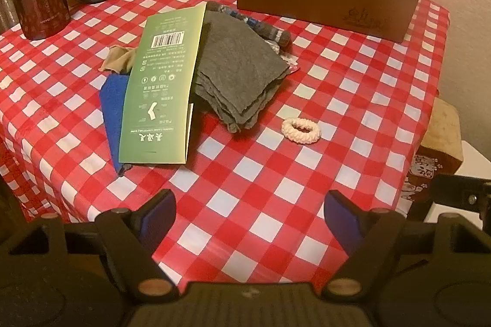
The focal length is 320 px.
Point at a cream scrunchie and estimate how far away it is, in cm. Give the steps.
Position in the image: (301, 129)
Endpoints: (280, 131), (320, 131)
Size in the image = 320 - 280 = 40 px
Real size ≈ 5.1 cm
Distance = focal length × real size / size in the image = 320 × 5.1 / 40 = 40.8 cm
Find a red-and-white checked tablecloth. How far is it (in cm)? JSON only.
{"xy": [259, 172], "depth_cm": 37.9}
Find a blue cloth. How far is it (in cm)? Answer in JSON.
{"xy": [113, 111], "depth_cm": 39.5}
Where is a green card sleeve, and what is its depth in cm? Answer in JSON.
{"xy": [162, 85], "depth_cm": 37.8}
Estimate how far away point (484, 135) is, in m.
0.866
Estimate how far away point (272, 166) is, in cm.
38.6
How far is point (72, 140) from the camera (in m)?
0.386
